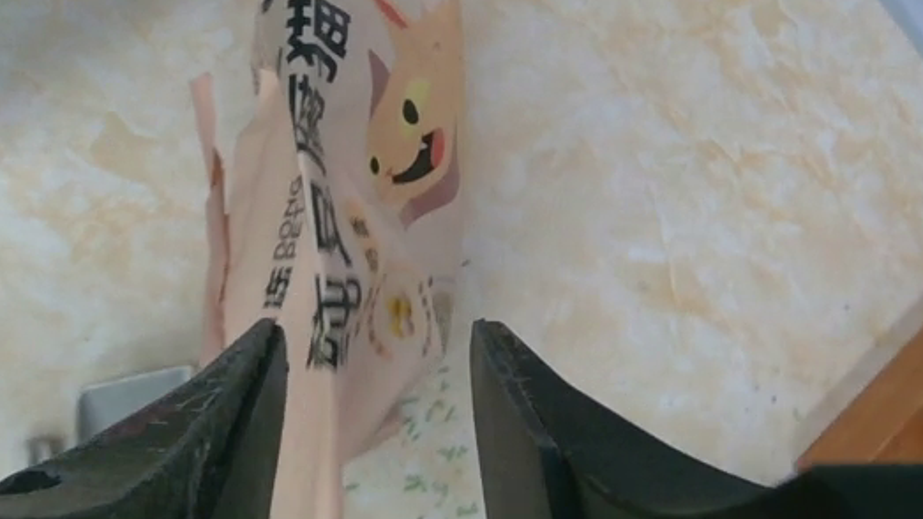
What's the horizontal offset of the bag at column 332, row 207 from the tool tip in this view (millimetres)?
19 millimetres left.

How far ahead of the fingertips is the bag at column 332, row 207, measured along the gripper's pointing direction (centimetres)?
9 centimetres.

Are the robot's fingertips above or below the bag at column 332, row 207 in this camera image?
Below.

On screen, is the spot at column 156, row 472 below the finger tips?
Yes.

